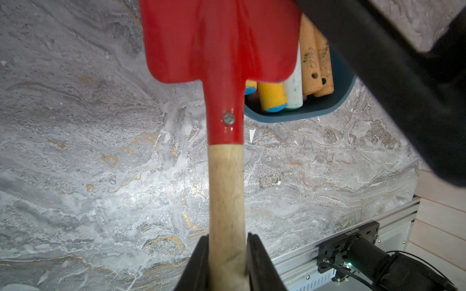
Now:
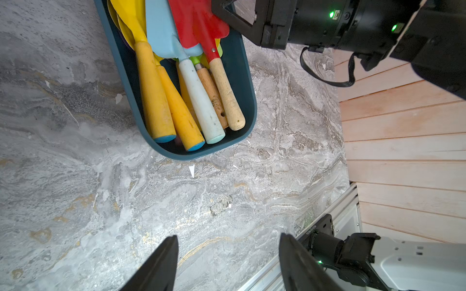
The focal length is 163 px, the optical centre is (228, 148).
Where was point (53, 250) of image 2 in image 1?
[118, 176]
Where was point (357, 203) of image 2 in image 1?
[413, 220]
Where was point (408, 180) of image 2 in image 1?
out of view
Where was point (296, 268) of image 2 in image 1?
on the gripper
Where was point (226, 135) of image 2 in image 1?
[305, 105]
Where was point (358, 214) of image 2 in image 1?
[409, 232]
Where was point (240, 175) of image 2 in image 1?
[298, 154]
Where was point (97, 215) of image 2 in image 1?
[157, 155]
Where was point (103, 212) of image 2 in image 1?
[162, 154]
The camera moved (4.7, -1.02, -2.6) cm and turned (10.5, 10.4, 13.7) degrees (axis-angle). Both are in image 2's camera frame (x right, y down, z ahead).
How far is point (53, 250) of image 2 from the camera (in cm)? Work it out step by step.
In image 1: (118, 176)
Lens distortion: small, but non-square pixels can throw off triangulation
Depth by eye ≈ 16.7 cm
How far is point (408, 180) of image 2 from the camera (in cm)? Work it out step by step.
In image 1: out of view, so can't triangulate
Depth by eye ≈ 48.7 cm
